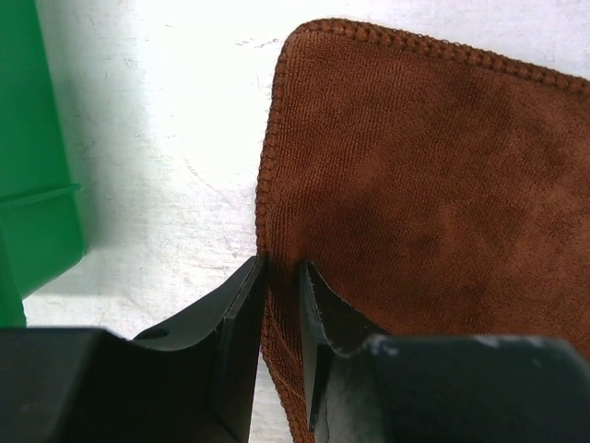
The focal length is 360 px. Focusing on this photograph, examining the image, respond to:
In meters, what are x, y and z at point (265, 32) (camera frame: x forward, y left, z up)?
(0.132, 0.010, 0.070)

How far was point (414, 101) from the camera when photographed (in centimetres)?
12.9

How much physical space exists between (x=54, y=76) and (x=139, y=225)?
0.068 metres

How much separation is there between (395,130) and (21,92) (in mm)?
133

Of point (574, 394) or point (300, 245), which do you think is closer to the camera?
point (574, 394)

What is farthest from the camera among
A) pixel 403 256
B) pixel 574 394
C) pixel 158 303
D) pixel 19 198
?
pixel 158 303

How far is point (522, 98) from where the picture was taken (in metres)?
0.125

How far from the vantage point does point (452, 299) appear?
0.478 feet

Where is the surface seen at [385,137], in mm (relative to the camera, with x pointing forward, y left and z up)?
(133, -34, 32)

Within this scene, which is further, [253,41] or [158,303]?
[158,303]

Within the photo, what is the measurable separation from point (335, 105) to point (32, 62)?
11.2 cm

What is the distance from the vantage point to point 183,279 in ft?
0.532

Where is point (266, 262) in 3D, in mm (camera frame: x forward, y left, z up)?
(144, 10, -15)

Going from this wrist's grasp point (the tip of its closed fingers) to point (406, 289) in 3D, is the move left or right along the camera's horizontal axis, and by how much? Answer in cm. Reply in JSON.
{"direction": "right", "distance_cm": 5.1}

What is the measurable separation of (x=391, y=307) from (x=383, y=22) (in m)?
0.108

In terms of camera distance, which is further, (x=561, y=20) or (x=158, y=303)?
(x=158, y=303)

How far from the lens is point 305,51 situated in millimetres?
129

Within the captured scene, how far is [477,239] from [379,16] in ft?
0.294

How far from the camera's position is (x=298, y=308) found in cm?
15.2

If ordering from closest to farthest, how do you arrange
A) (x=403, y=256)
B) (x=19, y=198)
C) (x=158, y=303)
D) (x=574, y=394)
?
(x=574, y=394) < (x=19, y=198) < (x=403, y=256) < (x=158, y=303)

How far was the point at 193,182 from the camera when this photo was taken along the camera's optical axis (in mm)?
150

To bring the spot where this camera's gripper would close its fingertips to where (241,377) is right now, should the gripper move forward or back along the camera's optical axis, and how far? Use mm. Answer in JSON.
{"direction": "back", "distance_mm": 54}

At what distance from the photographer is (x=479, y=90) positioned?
126mm

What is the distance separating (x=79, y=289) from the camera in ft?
0.559

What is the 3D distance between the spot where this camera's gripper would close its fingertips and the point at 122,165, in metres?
0.079

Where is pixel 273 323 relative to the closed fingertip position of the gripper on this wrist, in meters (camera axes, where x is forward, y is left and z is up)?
(0.005, 0.003, -0.024)

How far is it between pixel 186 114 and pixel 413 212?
0.096m
